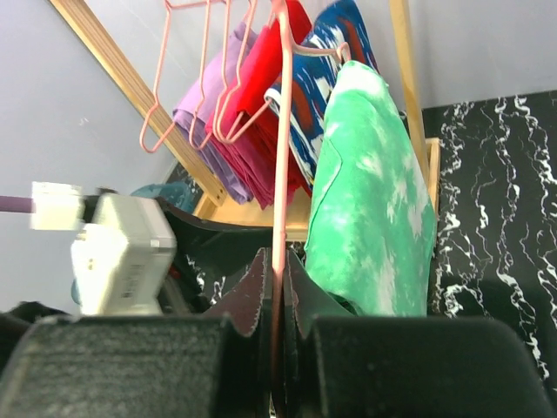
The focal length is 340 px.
Does the spot at 374,209 appear closer to the camera than the point at 260,309 in this picture?
=> nope
What depth would a depth sensor at the camera report for the point at 263,61 in centimeters?
=> 52.9 centimetres
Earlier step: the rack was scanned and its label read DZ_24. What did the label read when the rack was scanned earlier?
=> DZ_24
Quick one: the point at 78,136 nearer the lens than the point at 436,360?
=> nope
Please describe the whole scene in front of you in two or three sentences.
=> A wooden rack stands on a black surface with white marbling, in front of a pale wall. Purple, red, blue patterned and mint green fabric items are on or by the rack, along with pink hangers. My dark gripper fingers fill the bottom of the view, with a pink hanger between them.
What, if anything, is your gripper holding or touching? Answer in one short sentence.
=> My gripper is holding a pink hanger.
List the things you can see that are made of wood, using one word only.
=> Rack
